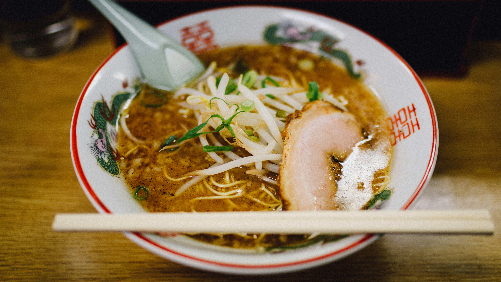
Is the chashu pork slice at a shallower depth than the spot at pixel (146, 52)? Write 1 for yes and 0 for no.
1
For the wooden chopstick and the sliced green onion @ (201, 126), which is farther from the camera?
The sliced green onion.
In three-dimensional space, how far apart are the sliced green onion @ (201, 126) and the spot at pixel (296, 77)?
97 millimeters.
Give me the range from the camera to the spot at pixel (158, 95).
256 millimeters.
I want to know how far the spot at pixel (296, 77) is from the camera.
270 millimeters.
